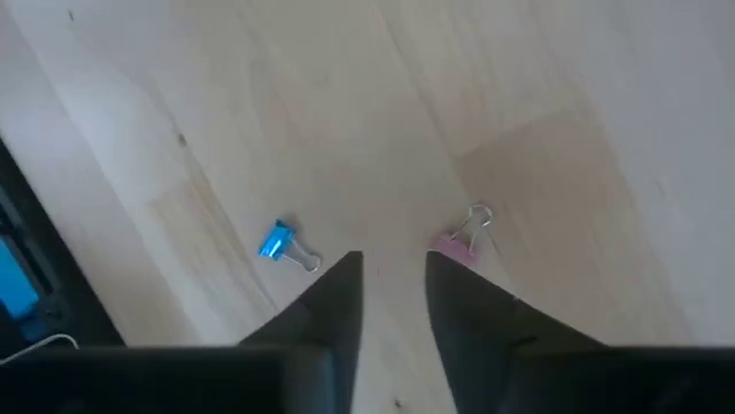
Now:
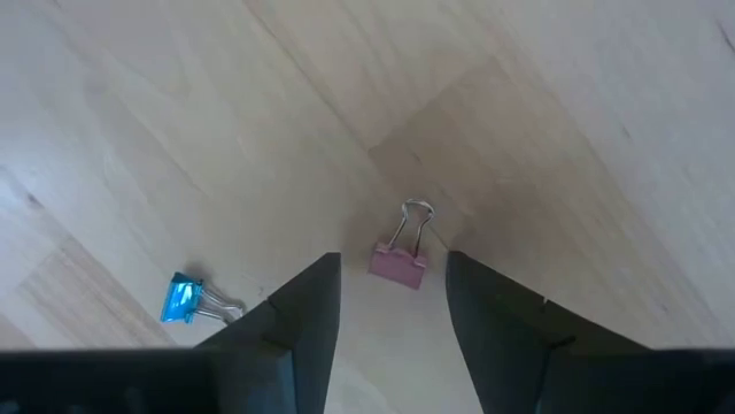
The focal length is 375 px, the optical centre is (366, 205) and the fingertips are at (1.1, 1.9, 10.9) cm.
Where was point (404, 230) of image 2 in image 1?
[466, 227]
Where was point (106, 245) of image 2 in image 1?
[227, 188]
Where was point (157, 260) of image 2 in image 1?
[263, 206]
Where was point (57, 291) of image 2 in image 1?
[178, 213]
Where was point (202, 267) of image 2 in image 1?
[296, 220]
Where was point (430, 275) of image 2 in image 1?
[477, 264]
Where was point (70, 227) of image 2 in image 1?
[204, 165]
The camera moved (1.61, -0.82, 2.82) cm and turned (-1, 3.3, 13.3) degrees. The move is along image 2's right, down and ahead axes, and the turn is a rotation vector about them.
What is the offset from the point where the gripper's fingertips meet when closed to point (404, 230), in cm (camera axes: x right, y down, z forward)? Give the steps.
Match in image 1: (466, 227)
Lens distortion: small
Corrected for the turn = (466, 227) rotated by (1, -3.3, -13.3) degrees = (445, 199)
Parallax in x = 445 − 404 = 41 px
Pixels from centre = 445 − 366 = 79 px
Depth = (focal length × move right − pixels from centre × move ahead) / parallax = (375 × 1.61 − 79 × 2.82) / 41 = (603.75 − 222.78) / 41 = 380.97 / 41 = 9.3 cm
Right of the camera = (x − centre x) × depth / focal length = (404 − 366) × 9.3 / 375 = 0.9 cm
Down from the camera = (y − centre y) × depth / focal length = (230 − 205) × 9.3 / 375 = 0.6 cm
From the fingertips = (right, down, depth) − fingertips = (0.9, 0.6, 9.3) − (1.1, 1.9, 10.9) = (-0.2, -1.3, -1.6) cm
Is that point where the fingertips would close? maybe
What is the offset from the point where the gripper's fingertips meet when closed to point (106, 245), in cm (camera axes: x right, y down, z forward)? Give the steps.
Match in image 1: (227, 188)
Lens distortion: small
Corrected for the turn = (227, 188) rotated by (1, -3.3, -13.3) degrees = (201, 217)
Parallax in x = 201 − 106 = 95 px
Pixels from centre = 201 − 366 = -165 px
Depth = (focal length × move right − pixels from centre × move ahead) / parallax = (375 × 1.61 − (-165) × 2.82) / 95 = (603.75 − (-465.3)) / 95 = 1069.05 / 95 = 11.3 cm
Right of the camera ≈ -8.0 cm
Down from the camera ≈ 1.2 cm
From the fingertips = (right, down, depth) − fingertips = (-8.0, 1.2, 11.3) − (1.1, 1.9, 10.9) = (-9.1, -0.7, 0.4) cm
Is that point where the fingertips would close? no
